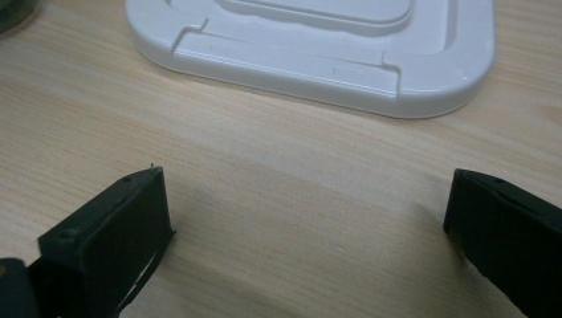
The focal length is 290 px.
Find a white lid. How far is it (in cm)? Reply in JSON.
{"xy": [391, 57], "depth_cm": 11.6}
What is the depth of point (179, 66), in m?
0.125
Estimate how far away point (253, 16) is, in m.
0.135
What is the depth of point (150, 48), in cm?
12.4
